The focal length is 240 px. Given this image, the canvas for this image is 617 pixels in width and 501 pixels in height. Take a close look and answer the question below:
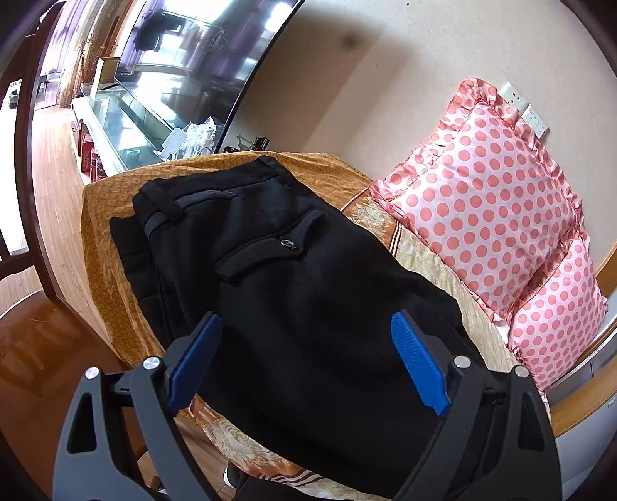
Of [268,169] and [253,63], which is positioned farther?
[253,63]

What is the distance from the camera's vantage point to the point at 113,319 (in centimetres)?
21.9

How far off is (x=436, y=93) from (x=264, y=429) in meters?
0.722

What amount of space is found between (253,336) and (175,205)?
0.098 metres

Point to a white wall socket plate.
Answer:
(521, 105)

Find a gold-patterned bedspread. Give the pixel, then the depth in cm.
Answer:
(108,278), 17.7 cm

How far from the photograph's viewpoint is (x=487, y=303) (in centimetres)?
44.3

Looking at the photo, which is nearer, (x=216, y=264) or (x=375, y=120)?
(x=216, y=264)

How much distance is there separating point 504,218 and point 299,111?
0.647 meters

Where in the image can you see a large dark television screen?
(185, 49)

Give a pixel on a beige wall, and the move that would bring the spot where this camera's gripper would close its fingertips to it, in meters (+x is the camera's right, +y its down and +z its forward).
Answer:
(385,88), offset (0.213, -0.482, 0.384)

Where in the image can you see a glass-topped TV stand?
(115, 127)

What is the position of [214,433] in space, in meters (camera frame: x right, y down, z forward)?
(-0.078, 0.152, 0.143)

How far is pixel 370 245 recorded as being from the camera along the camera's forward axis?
24.0 cm

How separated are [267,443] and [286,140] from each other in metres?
0.768

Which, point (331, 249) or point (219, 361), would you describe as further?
point (331, 249)

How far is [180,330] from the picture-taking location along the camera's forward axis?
0.369 ft

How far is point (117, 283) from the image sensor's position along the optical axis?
148 mm

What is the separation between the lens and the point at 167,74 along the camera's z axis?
0.613 m

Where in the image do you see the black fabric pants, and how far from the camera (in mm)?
[278,292], 146 mm

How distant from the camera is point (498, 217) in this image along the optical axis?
404mm

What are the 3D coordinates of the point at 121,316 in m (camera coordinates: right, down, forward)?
(-0.232, 0.081, 0.218)

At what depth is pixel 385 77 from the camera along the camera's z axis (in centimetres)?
50.1
